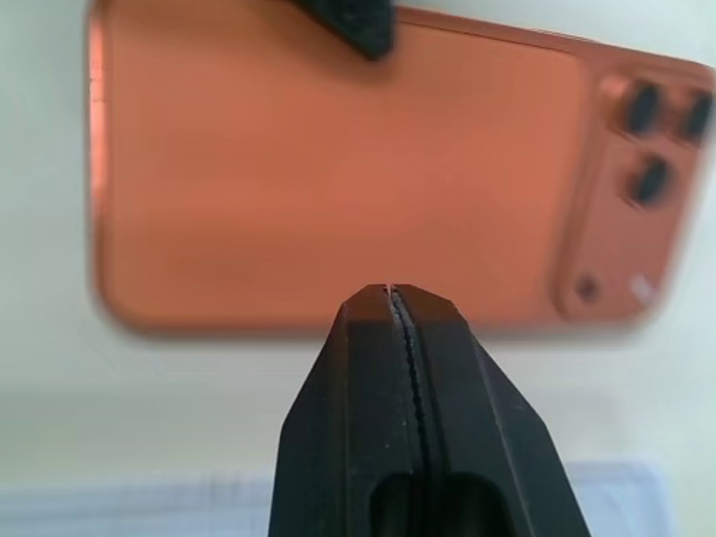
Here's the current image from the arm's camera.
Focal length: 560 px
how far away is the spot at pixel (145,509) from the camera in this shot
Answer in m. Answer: 0.127 meters
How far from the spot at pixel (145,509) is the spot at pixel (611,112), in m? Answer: 0.169 meters
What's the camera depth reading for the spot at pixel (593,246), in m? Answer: 0.176 meters
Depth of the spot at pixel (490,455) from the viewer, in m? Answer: 0.060 meters
